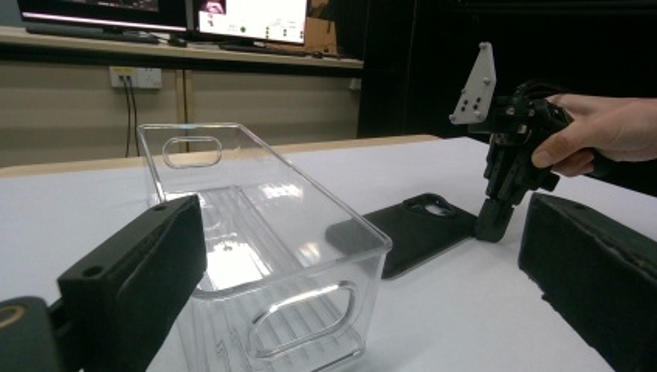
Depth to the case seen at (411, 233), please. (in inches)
Relative to the camera, the case seen at (411, 233) sits at a depth of 12.3 inches.
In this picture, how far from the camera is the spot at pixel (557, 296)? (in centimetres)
In camera coordinates, the spot at pixel (557, 296) has a depth of 7.9 centimetres.
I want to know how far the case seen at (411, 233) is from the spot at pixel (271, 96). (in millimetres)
The estimated distance from the spot at pixel (271, 96) to the case seen at (411, 233) is 1524 millimetres.
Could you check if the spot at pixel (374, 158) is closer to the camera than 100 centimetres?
yes
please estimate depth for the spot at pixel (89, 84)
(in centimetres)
From the viewpoint of this photo, the spot at pixel (89, 84) is 121.1 centimetres away.
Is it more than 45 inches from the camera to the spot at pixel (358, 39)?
yes
